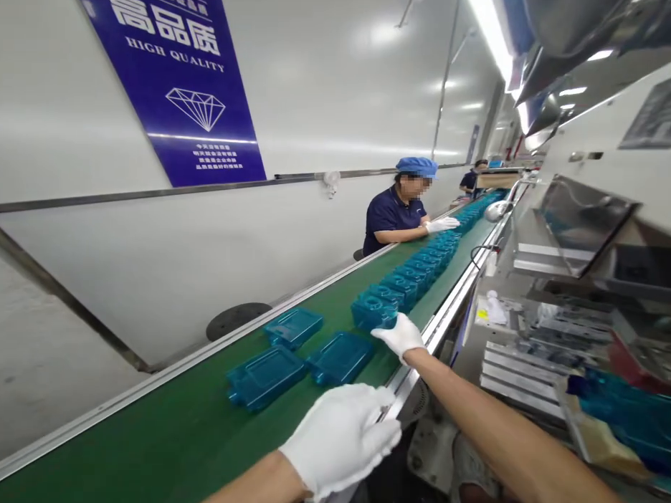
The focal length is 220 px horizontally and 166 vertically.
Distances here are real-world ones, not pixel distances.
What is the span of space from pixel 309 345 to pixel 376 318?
0.18m

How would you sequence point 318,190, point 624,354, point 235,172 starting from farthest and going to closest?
point 318,190 > point 235,172 > point 624,354

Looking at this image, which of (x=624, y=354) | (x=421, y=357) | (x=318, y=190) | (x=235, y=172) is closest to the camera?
(x=624, y=354)

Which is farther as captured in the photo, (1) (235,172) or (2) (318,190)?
(2) (318,190)

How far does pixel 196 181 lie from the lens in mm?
1169

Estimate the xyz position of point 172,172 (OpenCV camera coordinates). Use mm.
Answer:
(-742, -480, 1088)

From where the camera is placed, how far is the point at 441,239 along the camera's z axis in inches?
36.82

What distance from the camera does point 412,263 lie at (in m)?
0.71

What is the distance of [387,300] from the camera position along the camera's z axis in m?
0.54

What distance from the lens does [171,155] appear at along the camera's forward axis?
3.461 feet

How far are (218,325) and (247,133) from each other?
54.64 inches

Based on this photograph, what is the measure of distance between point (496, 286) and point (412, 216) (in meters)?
0.82

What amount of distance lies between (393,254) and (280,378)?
0.82 metres

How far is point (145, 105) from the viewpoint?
0.92m

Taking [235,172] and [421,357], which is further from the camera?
[235,172]

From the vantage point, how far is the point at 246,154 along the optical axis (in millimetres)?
1265

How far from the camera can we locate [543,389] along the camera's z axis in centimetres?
33.7

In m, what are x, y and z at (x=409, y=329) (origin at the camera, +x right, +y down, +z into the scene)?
(0.154, 0.212, 0.446)

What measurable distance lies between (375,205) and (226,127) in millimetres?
896

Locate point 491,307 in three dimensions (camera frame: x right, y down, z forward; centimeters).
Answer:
(40.0, 19.0, 54.0)

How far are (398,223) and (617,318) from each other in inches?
40.10

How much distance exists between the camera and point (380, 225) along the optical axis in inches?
47.21
